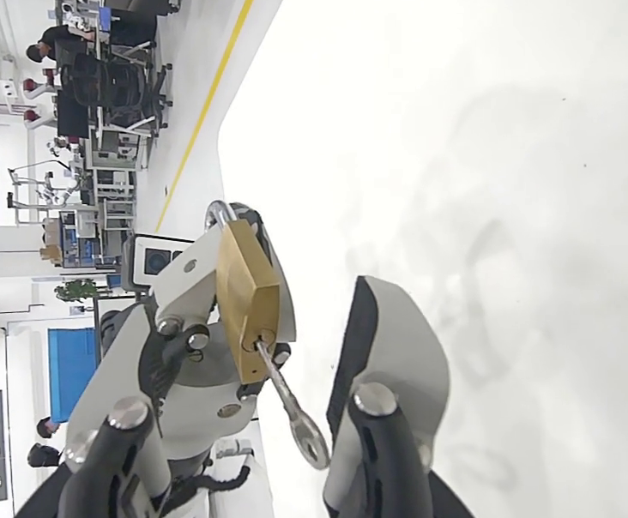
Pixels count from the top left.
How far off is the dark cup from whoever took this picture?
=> I don't see the dark cup anywhere in the frame.
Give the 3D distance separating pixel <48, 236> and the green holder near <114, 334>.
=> I don't see the green holder anywhere in the frame.
